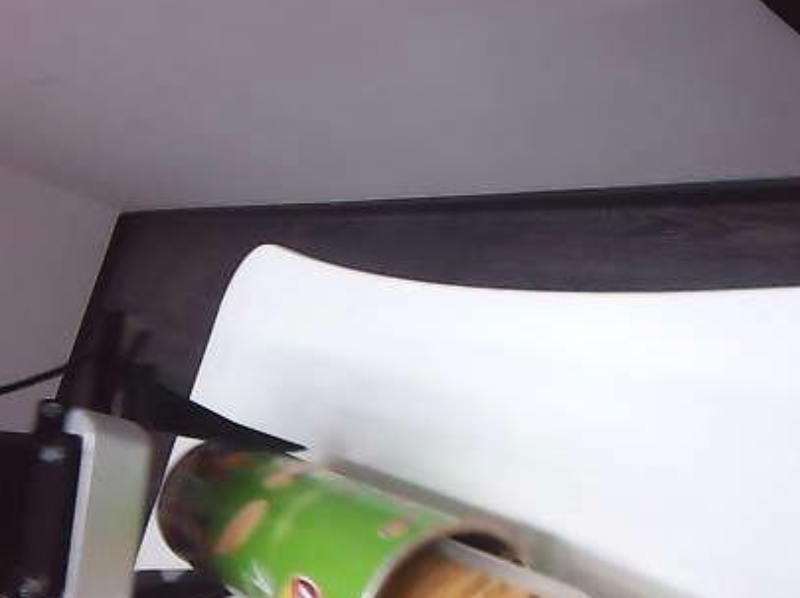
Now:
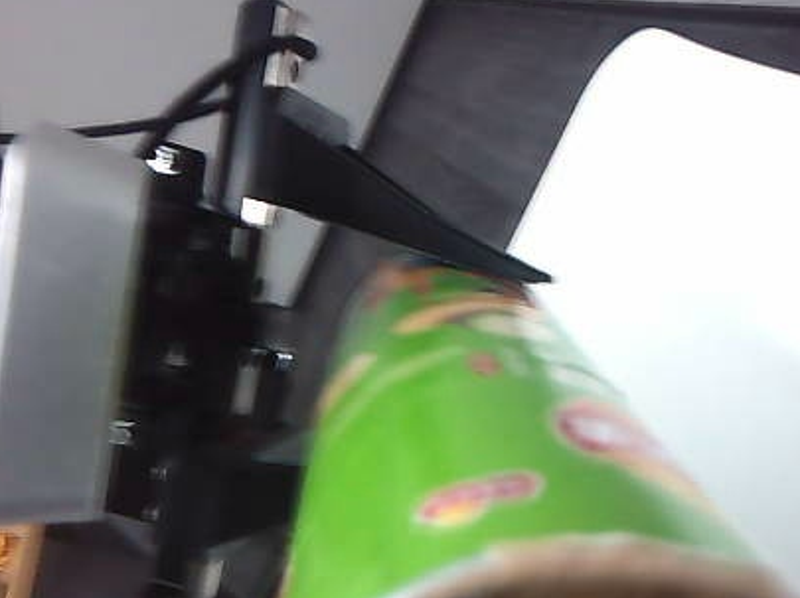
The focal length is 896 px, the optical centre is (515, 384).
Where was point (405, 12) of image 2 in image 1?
[104, 233]
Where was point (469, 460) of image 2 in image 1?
moved
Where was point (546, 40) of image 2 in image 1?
[242, 245]
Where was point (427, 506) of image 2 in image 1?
moved
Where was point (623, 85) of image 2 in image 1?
[252, 290]
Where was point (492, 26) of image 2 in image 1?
[189, 238]
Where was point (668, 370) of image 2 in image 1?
hidden
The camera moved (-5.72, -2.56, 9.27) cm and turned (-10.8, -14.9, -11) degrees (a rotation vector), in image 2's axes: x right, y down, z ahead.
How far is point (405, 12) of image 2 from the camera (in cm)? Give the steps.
Match in image 1: (104, 233)
Lens distortion: small
With the camera's turn undone = (104, 233) rotated by (10.8, 14.9, 11) degrees = (396, 17)
Parallax in x = 396 - 405 = -9 px, too small to triangulate
Estimated depth ≈ 302.4 cm
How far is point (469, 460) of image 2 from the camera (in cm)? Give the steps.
Match in image 1: it moved, so can't triangulate
Estimated depth ≈ 11.2 cm
